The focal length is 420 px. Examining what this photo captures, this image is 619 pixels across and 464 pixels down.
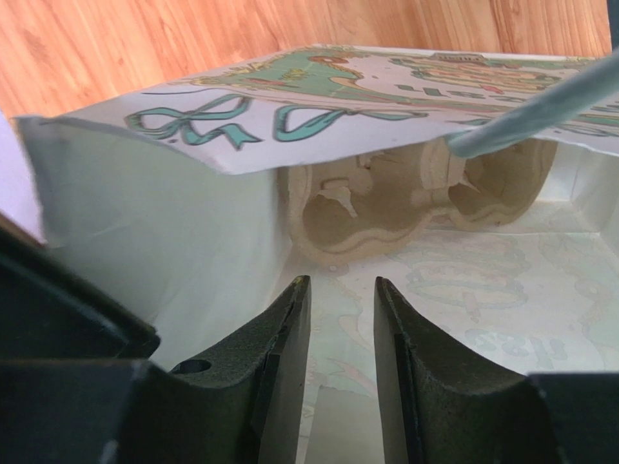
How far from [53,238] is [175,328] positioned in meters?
0.047

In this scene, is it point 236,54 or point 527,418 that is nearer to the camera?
point 527,418

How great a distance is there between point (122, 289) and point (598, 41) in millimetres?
328

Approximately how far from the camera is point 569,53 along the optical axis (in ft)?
0.919

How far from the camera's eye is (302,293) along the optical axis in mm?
125

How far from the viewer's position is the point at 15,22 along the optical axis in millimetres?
523

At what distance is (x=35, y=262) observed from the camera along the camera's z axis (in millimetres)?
71

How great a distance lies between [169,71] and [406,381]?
1.498 ft

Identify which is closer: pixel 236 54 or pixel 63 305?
pixel 63 305

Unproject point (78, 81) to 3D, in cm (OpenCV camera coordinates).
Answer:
(-27.3, -17.9, 52.0)

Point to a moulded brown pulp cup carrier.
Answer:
(362, 207)

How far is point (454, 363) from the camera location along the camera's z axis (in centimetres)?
7.5

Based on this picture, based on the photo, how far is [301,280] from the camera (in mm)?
140

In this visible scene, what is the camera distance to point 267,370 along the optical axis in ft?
0.244

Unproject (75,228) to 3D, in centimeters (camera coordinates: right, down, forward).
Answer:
(-4.2, -0.1, 7.9)

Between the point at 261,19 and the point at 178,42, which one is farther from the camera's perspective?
the point at 178,42

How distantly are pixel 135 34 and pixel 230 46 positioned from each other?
0.118m

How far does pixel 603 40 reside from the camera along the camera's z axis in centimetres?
26.8
